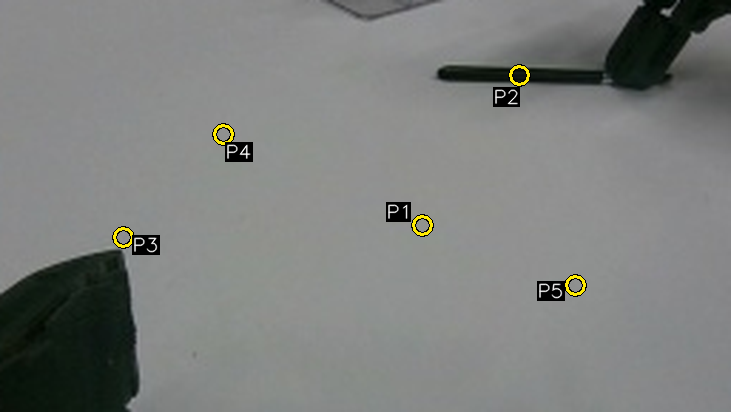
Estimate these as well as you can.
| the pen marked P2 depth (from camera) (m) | 0.352 |
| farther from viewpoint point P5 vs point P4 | point P4 |
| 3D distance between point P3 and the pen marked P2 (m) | 0.235 |
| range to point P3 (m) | 0.212 |
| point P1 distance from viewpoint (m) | 0.240 |
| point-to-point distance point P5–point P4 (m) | 0.157 |
